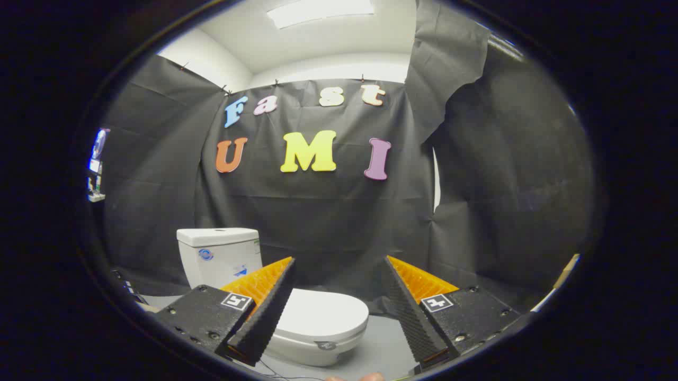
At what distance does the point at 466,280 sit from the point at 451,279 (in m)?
0.100

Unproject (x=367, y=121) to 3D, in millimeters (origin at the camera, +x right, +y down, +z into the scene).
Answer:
(169, -579, 1101)

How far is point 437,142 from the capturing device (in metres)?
0.835

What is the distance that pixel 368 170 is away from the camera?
3.561 feet

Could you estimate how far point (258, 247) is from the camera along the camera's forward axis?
2.220 feet

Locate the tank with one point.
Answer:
(220, 257)

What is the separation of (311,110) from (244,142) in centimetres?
58.2

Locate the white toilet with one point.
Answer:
(297, 327)

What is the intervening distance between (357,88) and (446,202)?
1169 mm

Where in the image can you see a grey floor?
[381,346]

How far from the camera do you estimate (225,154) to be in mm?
1097

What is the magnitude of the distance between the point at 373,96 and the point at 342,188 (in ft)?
2.841

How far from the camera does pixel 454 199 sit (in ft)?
2.423

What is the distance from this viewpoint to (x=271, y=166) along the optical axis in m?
1.104

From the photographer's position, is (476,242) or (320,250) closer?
(476,242)

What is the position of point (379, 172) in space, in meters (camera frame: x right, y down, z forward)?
(0.230, -0.153, 1.083)

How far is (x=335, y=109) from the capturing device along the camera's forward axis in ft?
3.661

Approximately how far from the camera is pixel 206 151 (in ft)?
3.445

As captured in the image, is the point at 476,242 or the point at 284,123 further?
the point at 284,123

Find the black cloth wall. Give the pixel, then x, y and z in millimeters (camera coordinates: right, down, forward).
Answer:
[329,222], at (-98, 225, 1115)
